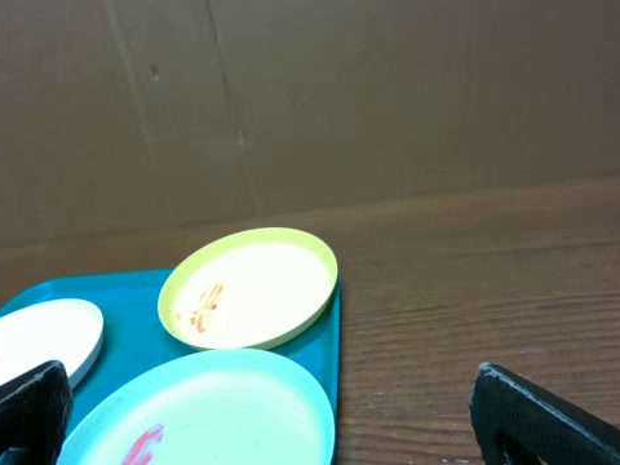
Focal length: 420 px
### Pixel (165, 105) is how far from the camera, in cm?
59.1 centimetres

### How far from the camera would you say pixel (421, 124) is, in cm?
57.4 centimetres

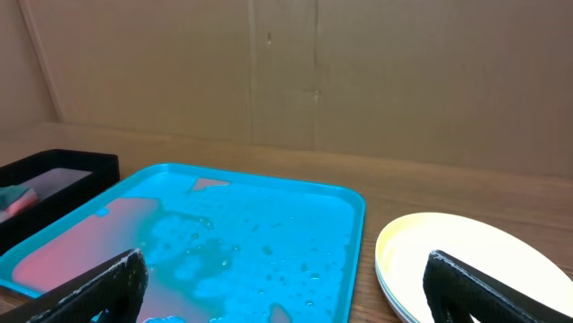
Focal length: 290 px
### Pixel (224, 25) is how far from the camera, in cm?
61.3 centimetres

### How far from the camera would you say pixel (297, 175) is, in cm?
54.6 centimetres

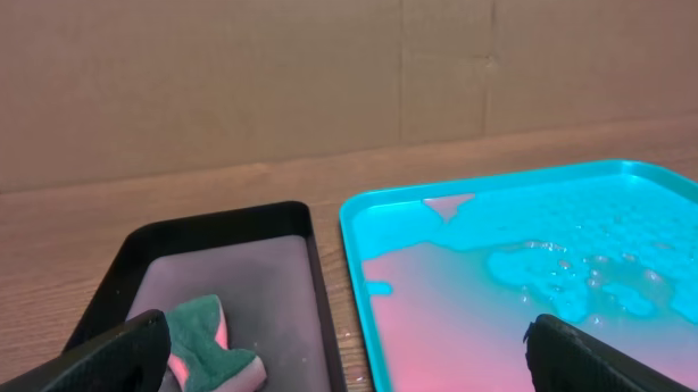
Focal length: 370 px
### Pixel (608, 140) is how far from the camera, in cm?
58.0 centimetres

### How far from the camera would you say pixel (71, 15) is, in cm?
48.4 centimetres

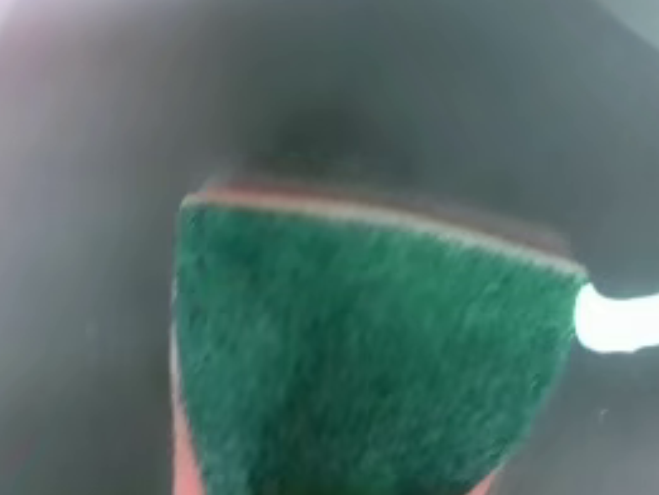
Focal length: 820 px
### Pixel (546, 18) is how far from the camera, in cm?
13.2 centimetres

### How far from the camera would you say pixel (39, 450) is, in cm?
13.6 centimetres

